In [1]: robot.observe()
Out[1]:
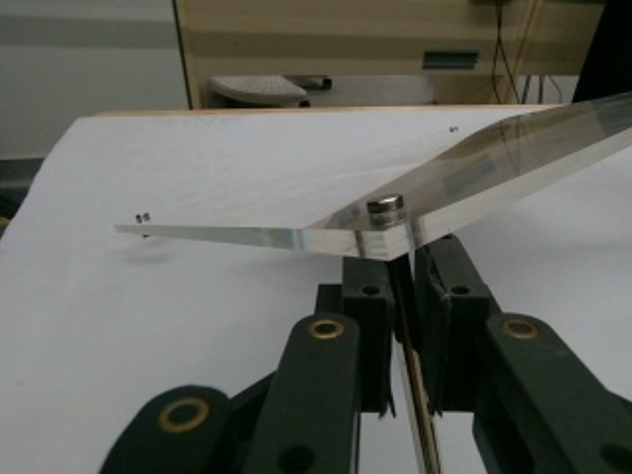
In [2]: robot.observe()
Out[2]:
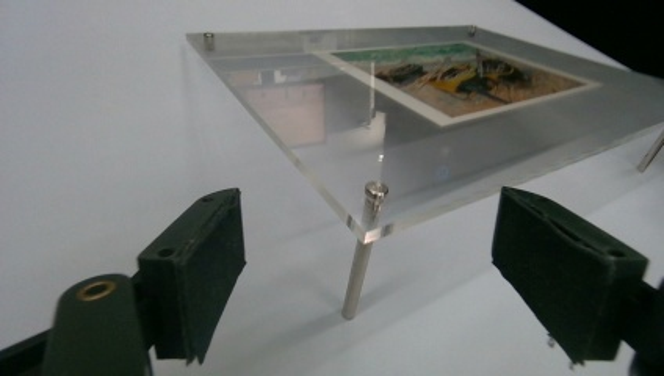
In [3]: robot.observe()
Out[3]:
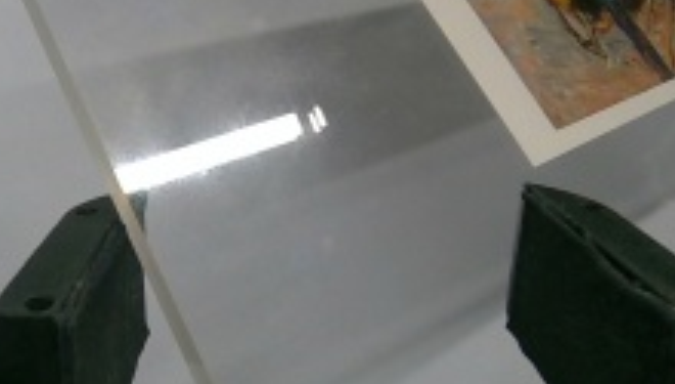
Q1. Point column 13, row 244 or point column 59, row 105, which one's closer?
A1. Should be point column 13, row 244.

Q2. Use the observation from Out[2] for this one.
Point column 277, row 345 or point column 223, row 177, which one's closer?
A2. It looks like point column 277, row 345 is nearer.

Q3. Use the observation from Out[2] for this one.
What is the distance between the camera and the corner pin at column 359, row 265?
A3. Somewhere near 134mm.

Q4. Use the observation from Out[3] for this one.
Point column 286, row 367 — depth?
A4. About 163mm.

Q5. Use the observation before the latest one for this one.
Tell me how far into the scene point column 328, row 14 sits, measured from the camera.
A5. The camera is 357mm from point column 328, row 14.

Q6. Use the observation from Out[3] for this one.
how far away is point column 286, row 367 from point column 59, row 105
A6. Looks like 99mm.

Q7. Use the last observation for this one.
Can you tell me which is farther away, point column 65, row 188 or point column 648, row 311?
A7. Point column 65, row 188 is further away.

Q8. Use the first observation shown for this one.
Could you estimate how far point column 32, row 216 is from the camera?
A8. About 309mm from the camera.

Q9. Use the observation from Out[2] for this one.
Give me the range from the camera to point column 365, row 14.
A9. It's 380mm away.

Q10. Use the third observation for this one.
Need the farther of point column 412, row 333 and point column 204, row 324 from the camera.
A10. Point column 412, row 333 is the more distant one.

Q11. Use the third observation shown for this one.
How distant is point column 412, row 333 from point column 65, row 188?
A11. Looks like 101mm.

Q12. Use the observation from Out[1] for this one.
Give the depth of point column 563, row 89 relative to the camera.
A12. 1696mm or so.

